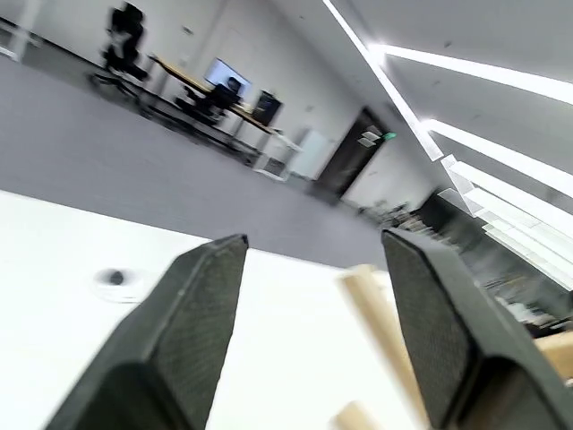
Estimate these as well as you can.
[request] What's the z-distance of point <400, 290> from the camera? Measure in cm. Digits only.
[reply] 8
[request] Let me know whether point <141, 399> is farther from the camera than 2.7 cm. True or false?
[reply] true
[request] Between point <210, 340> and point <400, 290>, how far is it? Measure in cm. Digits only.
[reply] 6
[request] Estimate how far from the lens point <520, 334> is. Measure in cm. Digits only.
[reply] 5
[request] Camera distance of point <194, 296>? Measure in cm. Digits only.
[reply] 6
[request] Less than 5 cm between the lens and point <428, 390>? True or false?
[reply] false
